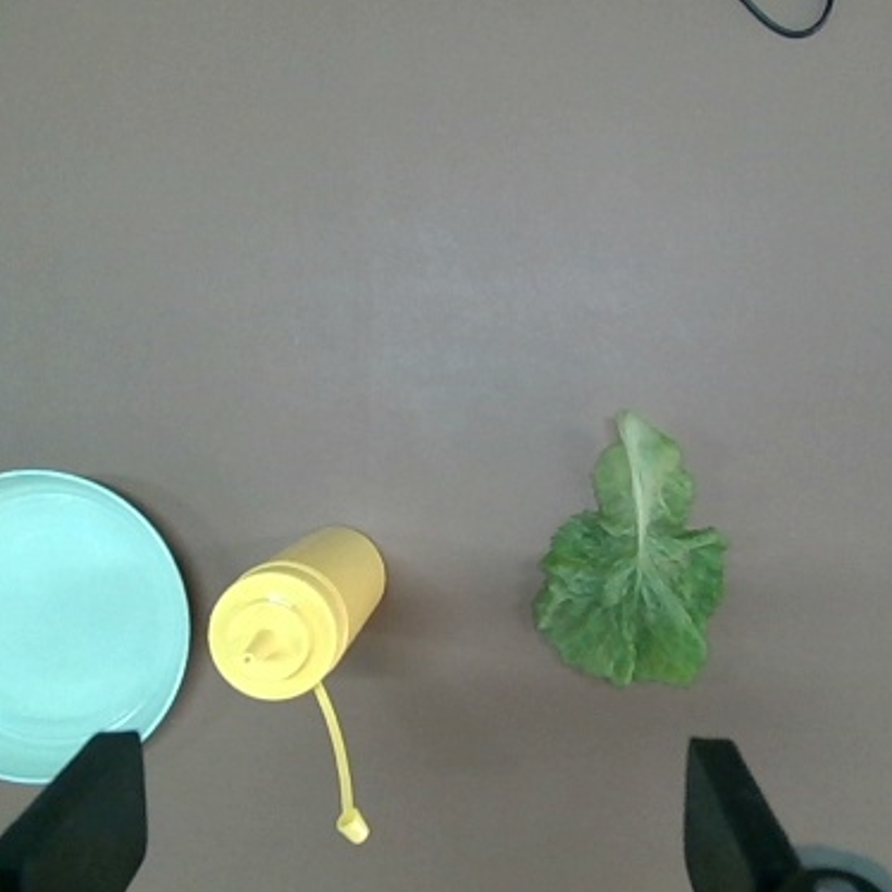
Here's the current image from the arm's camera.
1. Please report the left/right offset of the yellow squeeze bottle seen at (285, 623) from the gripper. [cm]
7.9cm to the left to line up with the yellow squeeze bottle seen at (285, 623).
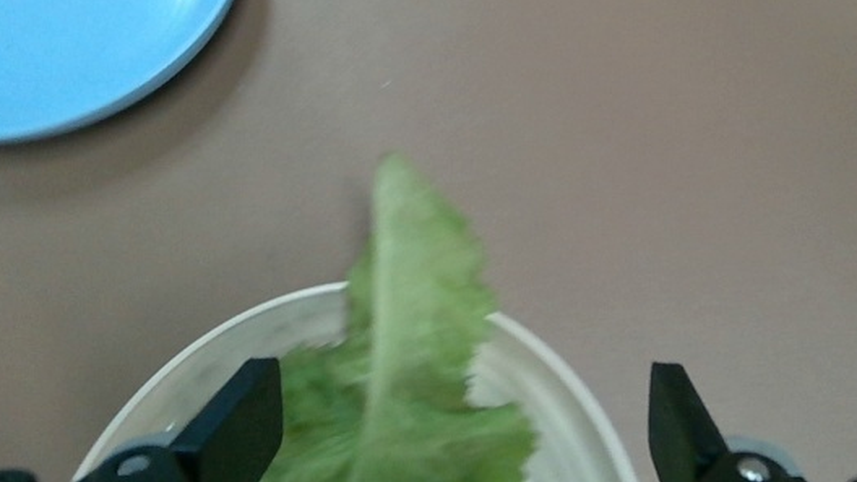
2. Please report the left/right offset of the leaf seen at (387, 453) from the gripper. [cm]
2.3cm to the left to line up with the leaf seen at (387, 453).
